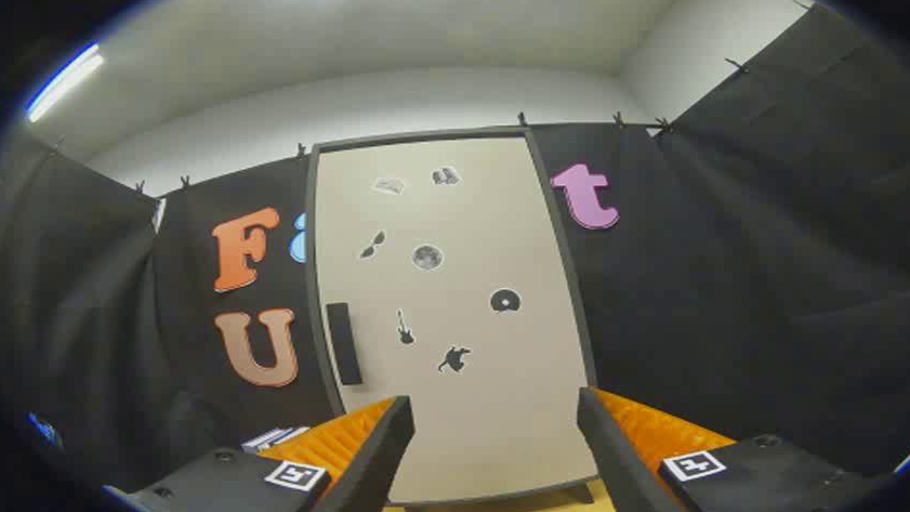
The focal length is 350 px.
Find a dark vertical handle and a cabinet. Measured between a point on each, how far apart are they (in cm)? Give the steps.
Dark vertical handle: pixel (343, 343), depth ~ 45.3 cm
Cabinet: pixel (451, 318), depth ~ 49.7 cm
Offset in the image plane ~ 15.3 cm
Depth offset = 49.7 - 45.3 = 4.4 cm
Total distance = sqrt(offset in the image plane**2 + depth offset**2) = sqrt(15.3**2 + 4.4**2) = 15.9 cm
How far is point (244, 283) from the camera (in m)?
0.910
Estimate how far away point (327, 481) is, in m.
0.073
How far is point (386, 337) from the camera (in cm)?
47.7
